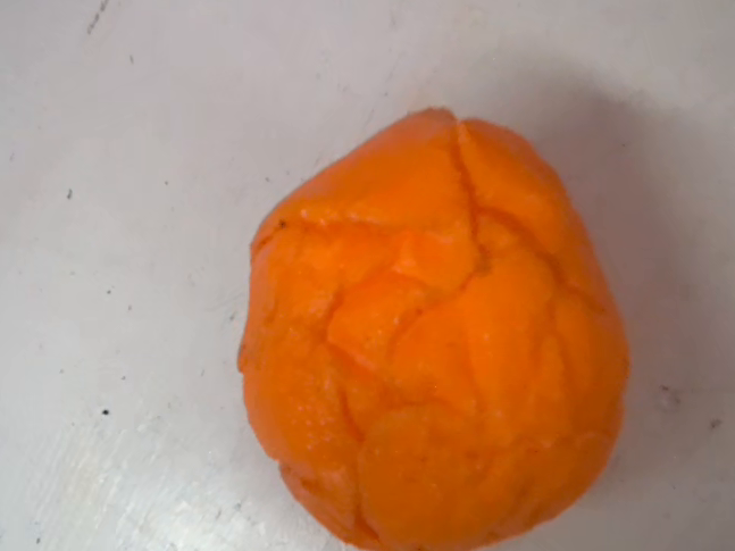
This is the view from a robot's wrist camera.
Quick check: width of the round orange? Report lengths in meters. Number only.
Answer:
0.059
